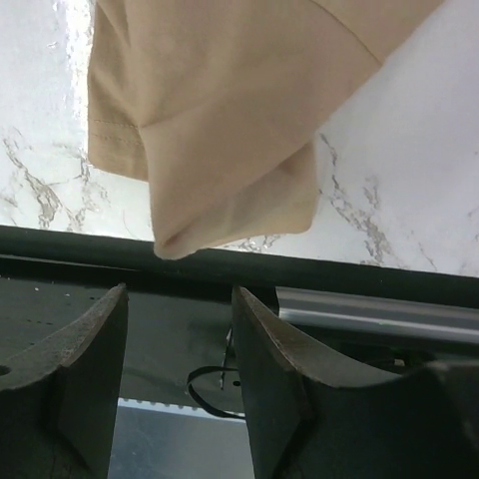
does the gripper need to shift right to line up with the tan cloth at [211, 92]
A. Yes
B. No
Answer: A. Yes
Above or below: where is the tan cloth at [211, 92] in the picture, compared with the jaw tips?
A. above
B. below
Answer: A. above
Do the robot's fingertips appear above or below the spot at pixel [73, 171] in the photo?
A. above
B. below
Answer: B. below
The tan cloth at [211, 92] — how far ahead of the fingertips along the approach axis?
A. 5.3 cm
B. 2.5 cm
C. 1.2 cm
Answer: A. 5.3 cm
